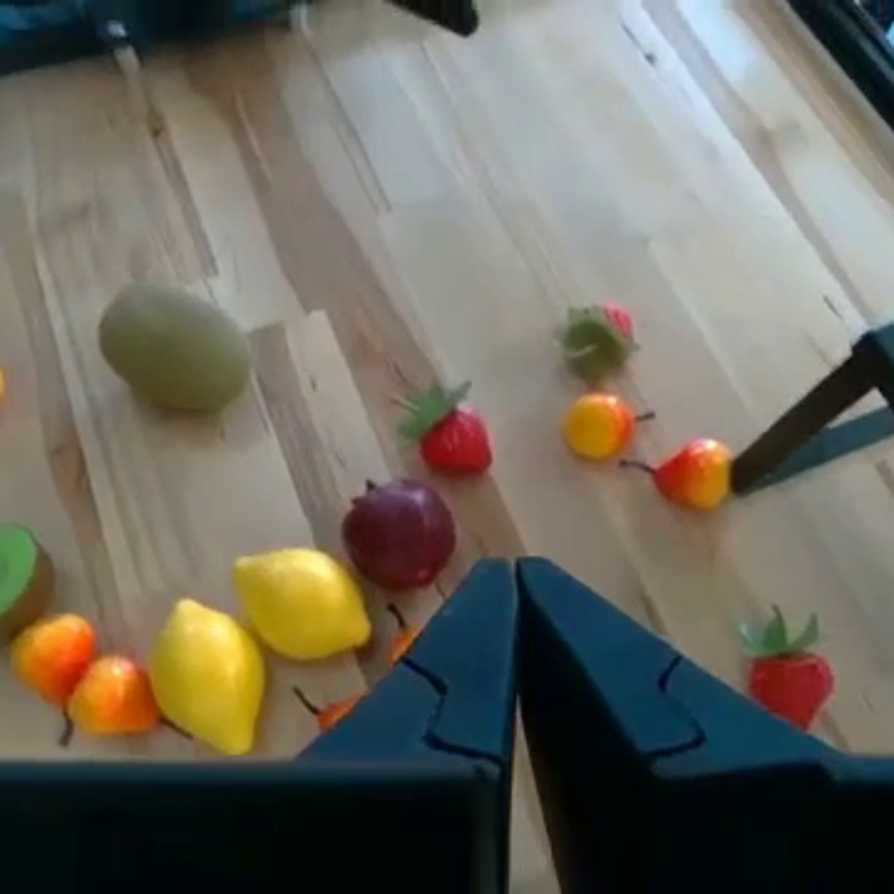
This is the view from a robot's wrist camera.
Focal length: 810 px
Input: Were the photo reflected across its horizontal midline, where would the strawberry near (793,679) end up, right or left?
(a) left (b) right
Output: (b)
Input: Dragging the mouse pointer from the lemon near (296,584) to the strawberry near (793,679) in this image, which way would it move, right or left?
(a) right (b) left
Output: (a)
